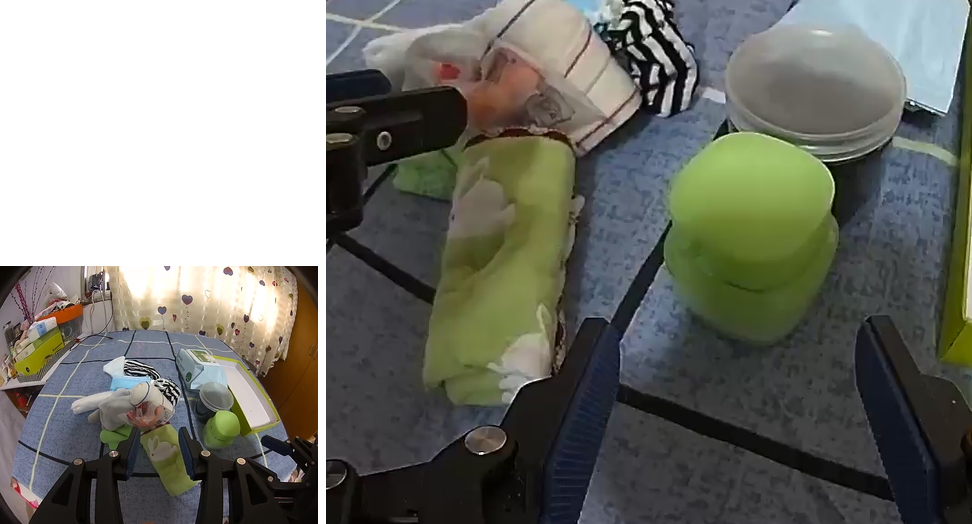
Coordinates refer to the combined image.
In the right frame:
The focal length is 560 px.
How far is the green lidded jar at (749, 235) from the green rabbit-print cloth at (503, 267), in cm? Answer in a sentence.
The direct distance between the green lidded jar at (749, 235) and the green rabbit-print cloth at (503, 267) works out to 9.1 cm.
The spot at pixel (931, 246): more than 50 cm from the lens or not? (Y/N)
N
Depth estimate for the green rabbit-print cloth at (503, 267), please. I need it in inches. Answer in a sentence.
The depth of the green rabbit-print cloth at (503, 267) is 7.9 in.
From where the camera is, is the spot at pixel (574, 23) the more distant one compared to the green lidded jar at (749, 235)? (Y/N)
Y
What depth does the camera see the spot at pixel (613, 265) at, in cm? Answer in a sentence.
Measured from the camera, the spot at pixel (613, 265) is 23.2 cm away.
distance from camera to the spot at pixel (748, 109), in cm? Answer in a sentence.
Relative to the camera, the spot at pixel (748, 109) sits at a depth of 19.3 cm.
